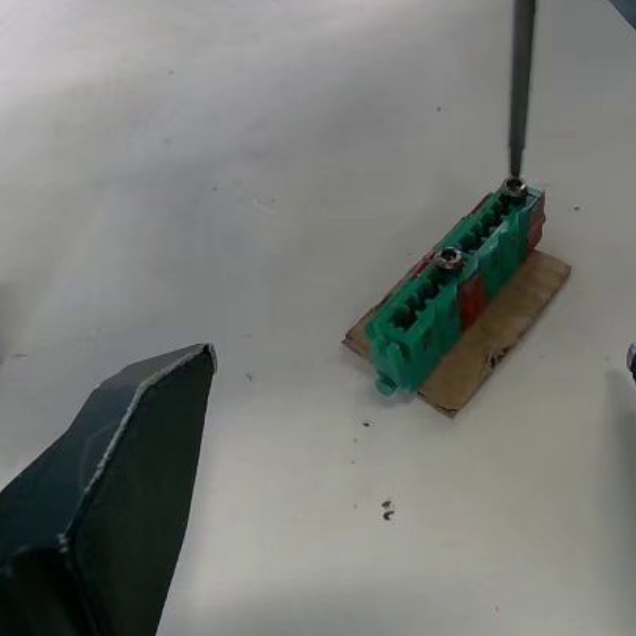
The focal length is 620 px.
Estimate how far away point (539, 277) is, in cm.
12.7
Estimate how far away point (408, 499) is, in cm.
10.5
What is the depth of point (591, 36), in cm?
17.9
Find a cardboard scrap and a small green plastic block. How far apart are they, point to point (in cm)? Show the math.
Cardboard scrap: pixel (535, 285), depth ≈ 12.6 cm
Small green plastic block: pixel (436, 303), depth ≈ 10.8 cm
Gap across the image ≈ 2.3 cm
Depth gap = 12.6 - 10.8 = 1.8 cm
Distance = sqrt(gap across the image^2 + depth gap^2) = sqrt(2.3^2 + 1.8^2) = 2.9 cm
